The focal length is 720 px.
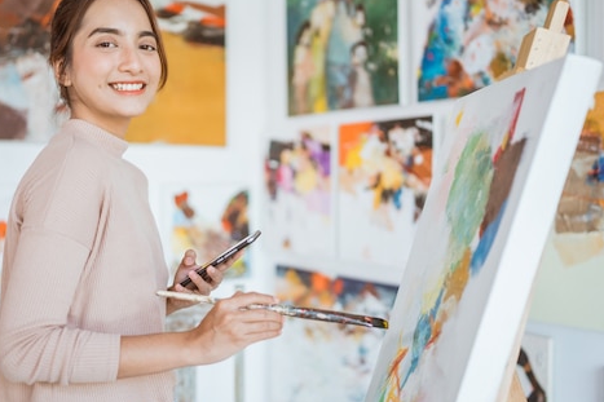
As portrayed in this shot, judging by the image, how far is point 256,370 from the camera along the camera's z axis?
10.4 feet

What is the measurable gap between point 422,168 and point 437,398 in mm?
1495

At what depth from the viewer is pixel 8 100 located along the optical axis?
2599 millimetres

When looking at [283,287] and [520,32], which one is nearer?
[520,32]

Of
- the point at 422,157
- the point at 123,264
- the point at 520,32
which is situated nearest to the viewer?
the point at 123,264

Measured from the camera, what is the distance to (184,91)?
298 centimetres

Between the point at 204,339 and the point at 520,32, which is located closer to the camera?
the point at 204,339

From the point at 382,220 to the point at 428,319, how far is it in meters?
1.45

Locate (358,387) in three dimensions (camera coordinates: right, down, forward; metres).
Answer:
(0.21, 0.69, 2.69)

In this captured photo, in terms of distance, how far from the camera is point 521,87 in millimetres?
1017

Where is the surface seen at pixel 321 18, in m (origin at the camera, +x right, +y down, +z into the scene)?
(0.08, -0.72, 2.82)

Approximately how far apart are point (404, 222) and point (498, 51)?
67cm

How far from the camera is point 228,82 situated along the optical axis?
3.11 m

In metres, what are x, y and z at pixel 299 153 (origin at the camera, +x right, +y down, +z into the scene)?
(-0.01, -0.20, 2.96)

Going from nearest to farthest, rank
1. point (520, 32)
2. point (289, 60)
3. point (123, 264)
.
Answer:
1. point (123, 264)
2. point (520, 32)
3. point (289, 60)

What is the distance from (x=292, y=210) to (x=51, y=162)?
189 cm

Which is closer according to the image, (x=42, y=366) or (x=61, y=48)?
(x=42, y=366)

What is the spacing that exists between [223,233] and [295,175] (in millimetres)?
409

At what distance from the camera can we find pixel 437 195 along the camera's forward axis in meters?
1.34

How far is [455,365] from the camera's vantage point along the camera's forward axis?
2.94 ft

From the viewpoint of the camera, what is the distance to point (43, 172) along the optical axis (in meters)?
1.13

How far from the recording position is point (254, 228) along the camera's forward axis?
3.19 m

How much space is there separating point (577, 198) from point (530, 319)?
1.22 feet
